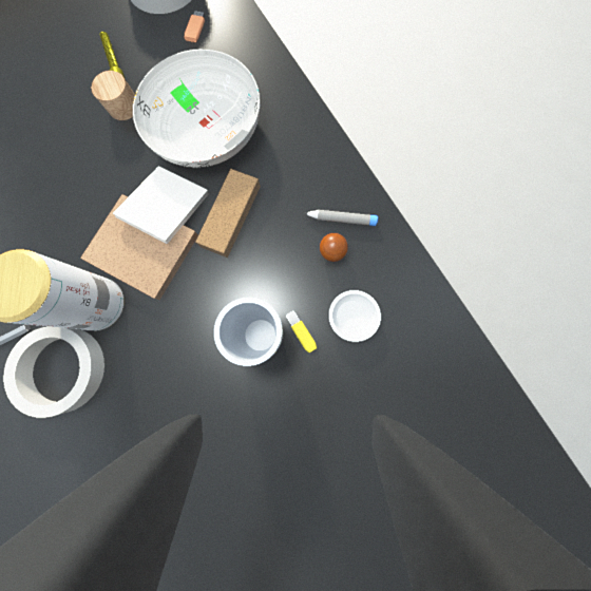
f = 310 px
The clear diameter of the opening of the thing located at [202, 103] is 15.6 cm.
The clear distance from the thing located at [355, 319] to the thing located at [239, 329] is 5.8 cm.
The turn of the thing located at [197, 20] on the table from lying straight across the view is 76 degrees.
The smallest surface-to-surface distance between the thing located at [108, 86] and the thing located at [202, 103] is 2.4 cm.
